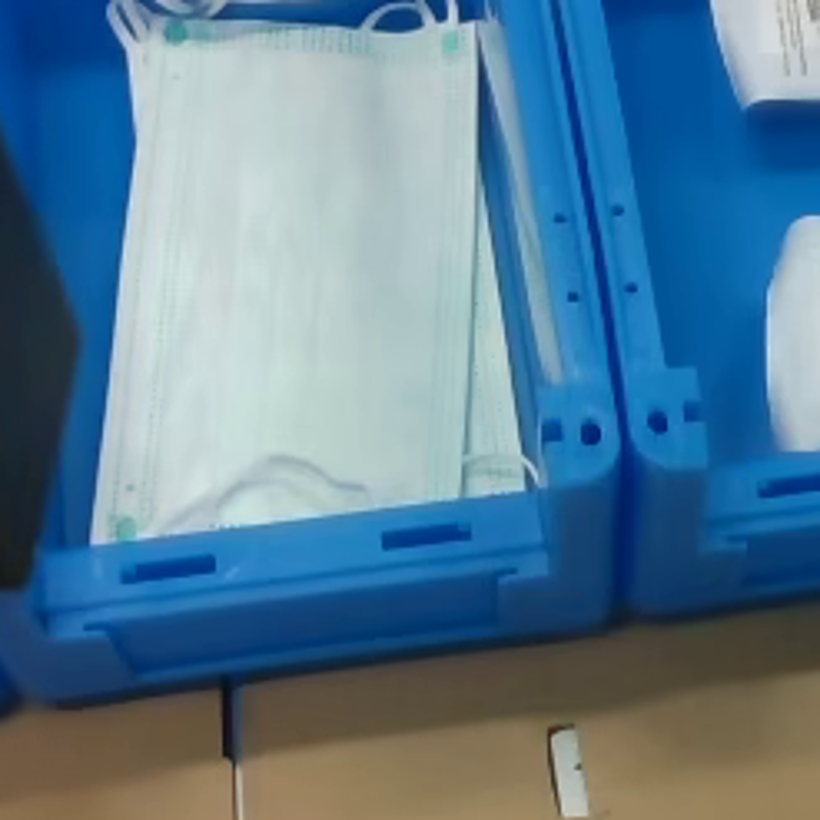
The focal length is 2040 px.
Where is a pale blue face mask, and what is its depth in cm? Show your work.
Position in the image: (297, 237)
Edges: (124, 253), (492, 253)
Apparent size = 492 - 124 = 368 px
Actual size ≈ 9.9 cm
Distance from the camera = focal length * actual size / apparent size = 2040 * 9.9 / 368 = 54.9 cm
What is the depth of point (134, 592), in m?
0.472
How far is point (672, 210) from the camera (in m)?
0.595
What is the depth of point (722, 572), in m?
0.513
